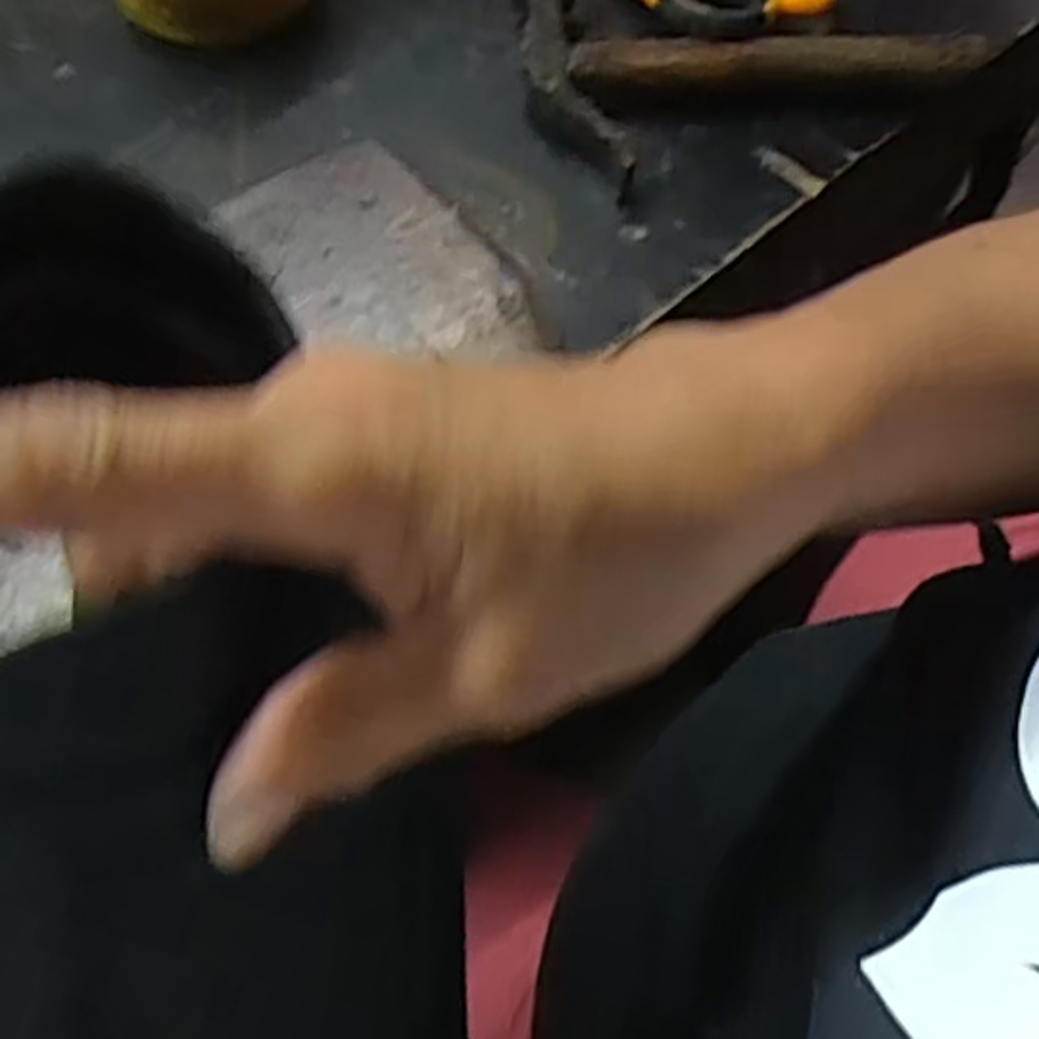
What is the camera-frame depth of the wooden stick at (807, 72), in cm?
44.4
